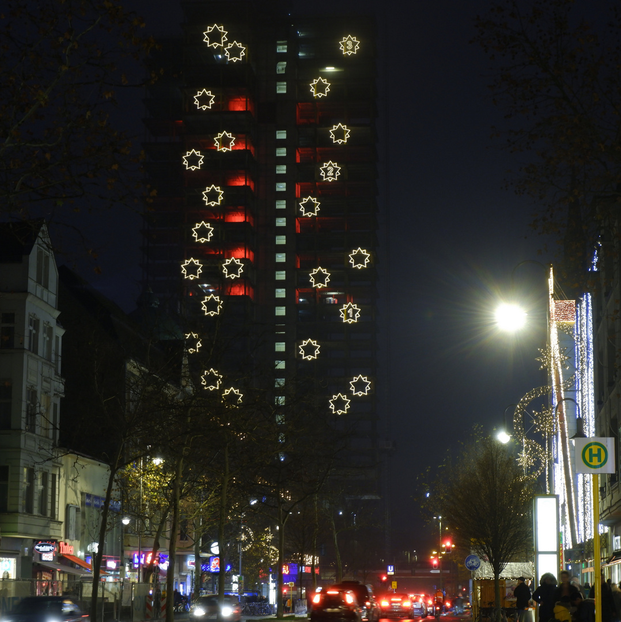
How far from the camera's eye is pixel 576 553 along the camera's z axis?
5703cm

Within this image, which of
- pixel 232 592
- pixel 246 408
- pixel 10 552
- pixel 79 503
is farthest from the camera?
pixel 232 592

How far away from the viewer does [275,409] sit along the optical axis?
4153cm

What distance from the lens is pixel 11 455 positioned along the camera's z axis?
4628 centimetres

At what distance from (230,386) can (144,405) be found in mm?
5236

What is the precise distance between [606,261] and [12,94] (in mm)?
33163

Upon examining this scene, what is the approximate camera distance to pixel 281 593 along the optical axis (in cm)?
4772

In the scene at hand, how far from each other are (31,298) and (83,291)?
71.8 ft

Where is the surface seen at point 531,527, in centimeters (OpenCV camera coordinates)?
(1415, 1389, 6278)

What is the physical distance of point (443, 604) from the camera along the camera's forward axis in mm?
78625

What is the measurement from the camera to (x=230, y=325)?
1604 inches

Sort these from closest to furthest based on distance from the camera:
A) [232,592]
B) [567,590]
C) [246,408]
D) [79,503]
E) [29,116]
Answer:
[29,116] → [567,590] → [246,408] → [79,503] → [232,592]

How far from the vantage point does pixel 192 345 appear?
38.1 metres

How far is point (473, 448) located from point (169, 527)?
24053 mm

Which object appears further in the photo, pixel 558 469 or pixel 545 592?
pixel 558 469

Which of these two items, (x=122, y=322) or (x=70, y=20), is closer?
(x=70, y=20)

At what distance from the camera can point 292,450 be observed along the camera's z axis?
46469 mm

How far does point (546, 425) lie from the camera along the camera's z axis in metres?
51.0

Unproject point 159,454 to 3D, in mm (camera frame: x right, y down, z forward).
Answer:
(-6705, 6347, 43469)

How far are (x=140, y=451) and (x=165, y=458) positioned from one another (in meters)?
6.68

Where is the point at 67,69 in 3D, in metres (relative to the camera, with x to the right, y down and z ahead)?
(-3.64, -3.62, 14.71)

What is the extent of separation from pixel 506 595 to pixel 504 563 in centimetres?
759

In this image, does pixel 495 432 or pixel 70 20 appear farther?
pixel 495 432
